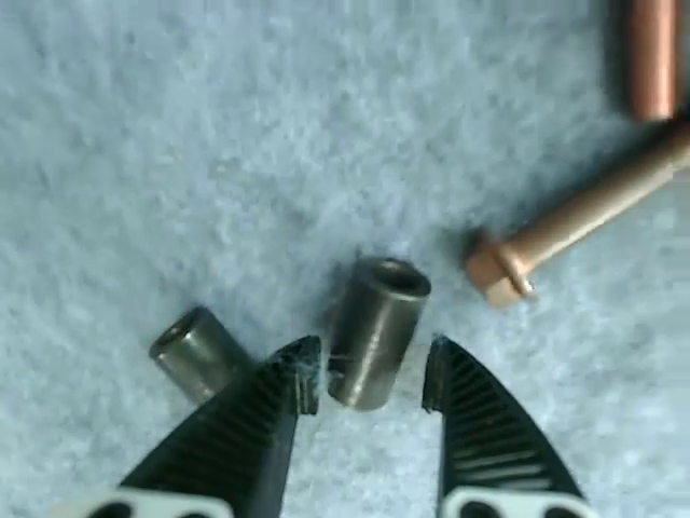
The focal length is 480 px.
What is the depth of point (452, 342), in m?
0.118
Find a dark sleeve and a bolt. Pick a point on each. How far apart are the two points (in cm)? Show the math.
Dark sleeve: pixel (377, 324), depth: about 10.7 cm
Bolt: pixel (573, 222), depth: about 10.2 cm
Difference in the image plane: about 4.6 cm
Depth difference = 10.7 - 10.2 = 0.5 cm
Total distance = sqrt(difference in the image plane^2 + depth difference^2) = sqrt(4.6^2 + 0.5^2) = 4.6 cm
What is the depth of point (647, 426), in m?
0.137
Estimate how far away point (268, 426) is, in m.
0.095
